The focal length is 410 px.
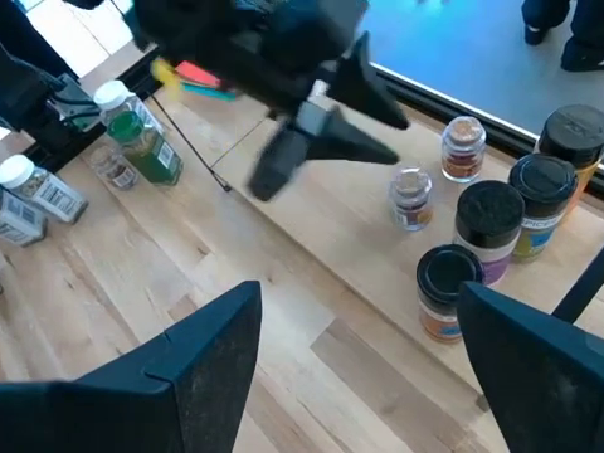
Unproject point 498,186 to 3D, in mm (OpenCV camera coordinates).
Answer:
(140, -28, 280)

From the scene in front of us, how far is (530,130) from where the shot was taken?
1372mm

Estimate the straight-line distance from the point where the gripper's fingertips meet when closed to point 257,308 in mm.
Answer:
28

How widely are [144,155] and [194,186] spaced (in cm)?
7.8

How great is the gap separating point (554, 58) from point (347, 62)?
1604 mm

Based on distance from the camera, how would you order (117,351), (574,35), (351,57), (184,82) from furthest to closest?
(574,35)
(184,82)
(117,351)
(351,57)

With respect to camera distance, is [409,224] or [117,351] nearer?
[409,224]

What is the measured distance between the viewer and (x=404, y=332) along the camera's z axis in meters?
0.40

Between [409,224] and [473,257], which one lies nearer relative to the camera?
[473,257]

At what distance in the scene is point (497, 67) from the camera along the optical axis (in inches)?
61.30

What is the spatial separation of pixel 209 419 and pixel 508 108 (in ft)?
5.38

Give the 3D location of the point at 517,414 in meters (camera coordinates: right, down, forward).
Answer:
(0.043, 0.037, 0.077)

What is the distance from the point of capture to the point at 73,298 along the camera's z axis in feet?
1.77

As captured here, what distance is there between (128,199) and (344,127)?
420mm

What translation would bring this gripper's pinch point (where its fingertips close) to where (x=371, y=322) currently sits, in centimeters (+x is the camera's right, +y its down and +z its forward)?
(5.6, 8.0, 30.7)

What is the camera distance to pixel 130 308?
0.51 m

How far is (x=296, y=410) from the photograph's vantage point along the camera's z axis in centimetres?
39.4

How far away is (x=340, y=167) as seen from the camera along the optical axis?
18.45 inches

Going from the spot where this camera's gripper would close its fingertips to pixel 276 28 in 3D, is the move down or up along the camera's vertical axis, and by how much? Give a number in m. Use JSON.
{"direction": "up", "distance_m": 0.146}

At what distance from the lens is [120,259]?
551mm

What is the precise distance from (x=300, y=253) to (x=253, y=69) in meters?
0.25

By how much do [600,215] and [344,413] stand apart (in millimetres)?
323

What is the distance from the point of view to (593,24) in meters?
1.31

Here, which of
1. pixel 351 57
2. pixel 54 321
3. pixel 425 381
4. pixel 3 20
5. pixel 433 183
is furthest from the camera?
pixel 3 20

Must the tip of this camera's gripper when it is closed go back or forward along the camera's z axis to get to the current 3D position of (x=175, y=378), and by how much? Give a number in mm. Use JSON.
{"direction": "back", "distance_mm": 48}

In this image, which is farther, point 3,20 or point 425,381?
point 3,20

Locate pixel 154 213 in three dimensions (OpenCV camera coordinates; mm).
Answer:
(-204, -18, 576)
